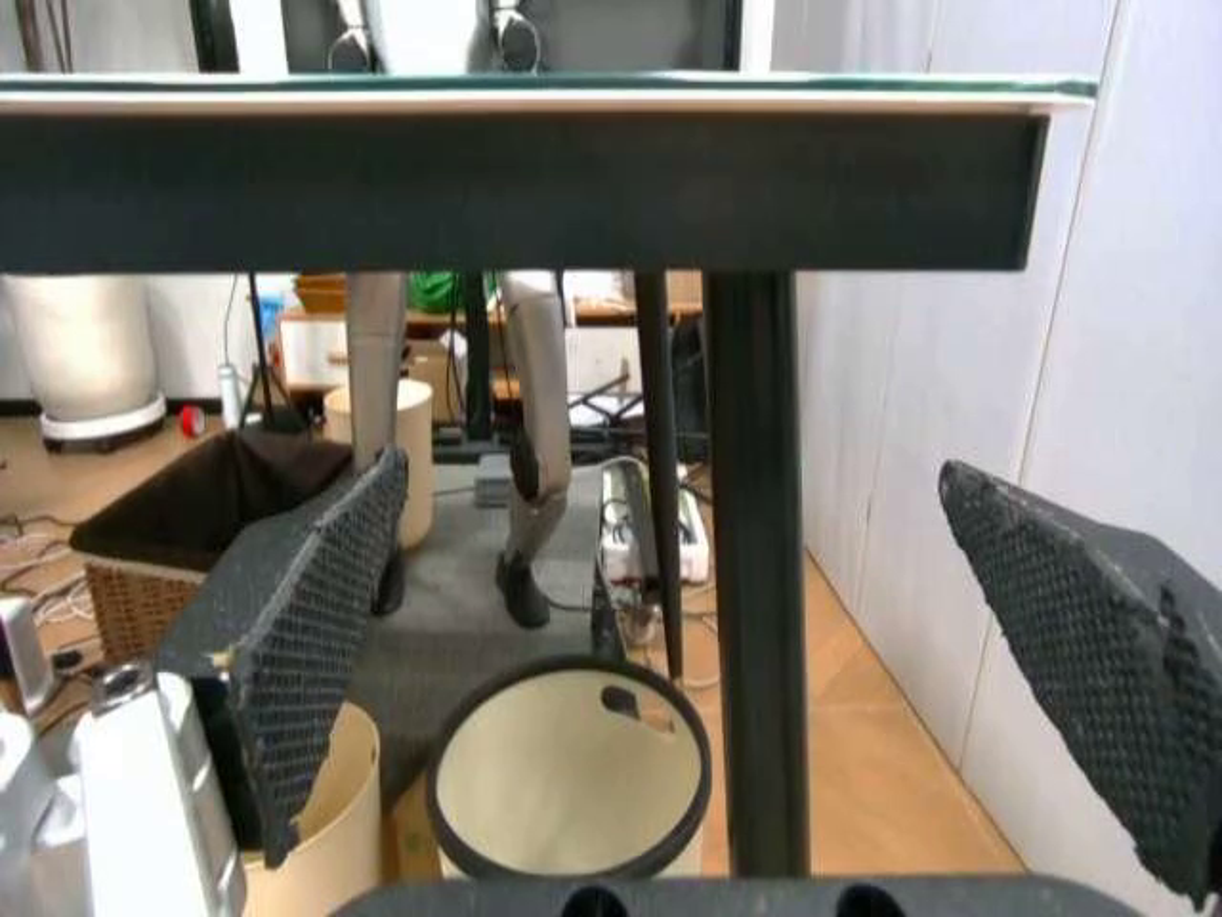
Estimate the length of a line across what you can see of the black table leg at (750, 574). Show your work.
Physical size ~ 4.3 cm
Endpoints: (719, 575), (801, 573)
Size in the image = sqrt((801 - 719)**2 + (575 - 573)**2) = 82 px
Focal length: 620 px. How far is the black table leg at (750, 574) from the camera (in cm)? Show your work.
Distance from the camera = focal length * physical size / size in the image = 620 * 4.3 / 82 = 32.5 cm
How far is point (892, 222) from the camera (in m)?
0.219
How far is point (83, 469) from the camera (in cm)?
220.3
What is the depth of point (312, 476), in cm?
133.8
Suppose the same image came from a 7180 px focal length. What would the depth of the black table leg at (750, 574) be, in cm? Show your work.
Distance from the camera = focal length * physical size / size in the image = 7180 * 4.3 / 82 = 376.5 cm
